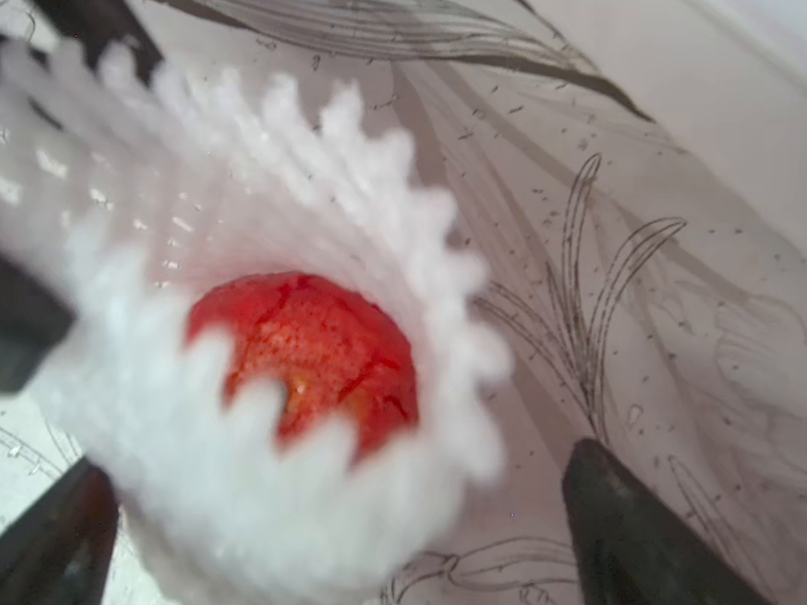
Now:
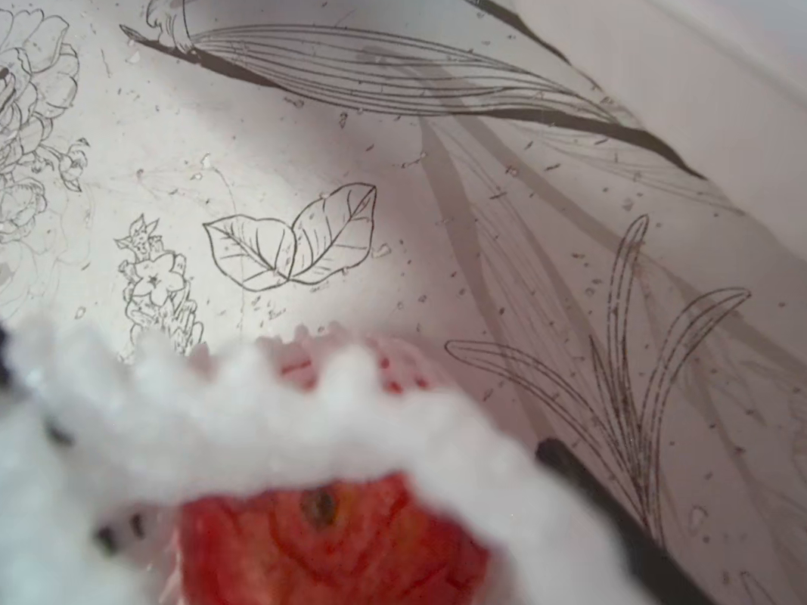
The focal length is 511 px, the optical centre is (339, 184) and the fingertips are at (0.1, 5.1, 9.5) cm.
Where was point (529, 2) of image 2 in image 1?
out of view
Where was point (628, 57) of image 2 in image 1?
[589, 1]
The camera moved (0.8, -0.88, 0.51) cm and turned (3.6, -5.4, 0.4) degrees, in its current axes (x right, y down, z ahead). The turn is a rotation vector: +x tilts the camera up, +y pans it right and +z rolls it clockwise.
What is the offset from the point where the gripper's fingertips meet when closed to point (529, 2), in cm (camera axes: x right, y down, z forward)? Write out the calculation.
Match in image 1: out of view, so can't triangulate
Depth ≈ 17.5 cm
Right of the camera ≈ 6.5 cm
Down from the camera ≈ -5.8 cm
From the fingertips = (right, down, depth) - fingertips = (6.5, -5.8, 17.5) - (0.1, 5.1, 9.5) = (6.4, -10.9, 8.0) cm
Is that point where the fingertips would close? no
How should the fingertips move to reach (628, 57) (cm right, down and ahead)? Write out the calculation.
Match in image 1: (589, 1)
Lens distortion: small, but non-square pixels can throw off triangulation
Depth ≈ 14.2 cm
Right of the camera ≈ 8.0 cm
Down from the camera ≈ -3.3 cm
From the fingertips = (right, down, depth) - fingertips = (8.0, -3.3, 14.2) - (0.1, 5.1, 9.5) = (7.9, -8.4, 4.7) cm
Is that point where the fingertips would close? no
